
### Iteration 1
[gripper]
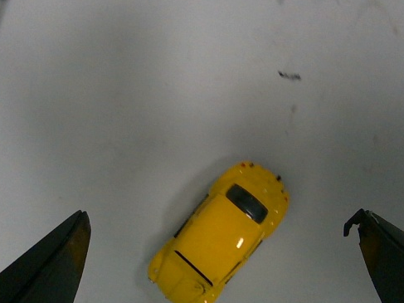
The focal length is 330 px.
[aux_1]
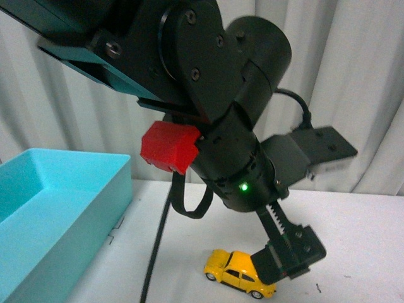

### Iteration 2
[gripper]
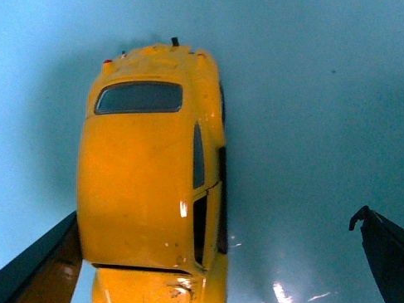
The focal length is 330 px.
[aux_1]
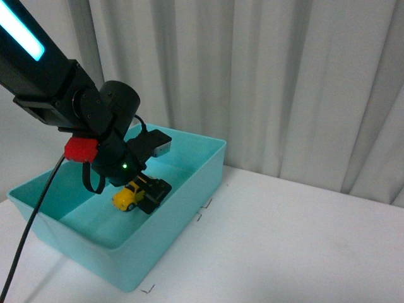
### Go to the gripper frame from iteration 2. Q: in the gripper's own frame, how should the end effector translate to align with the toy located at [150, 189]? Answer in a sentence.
The offset is 1.8 cm left and 1.8 cm up.

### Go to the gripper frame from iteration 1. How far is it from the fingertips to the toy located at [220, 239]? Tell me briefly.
About 8.5 cm straight-line.

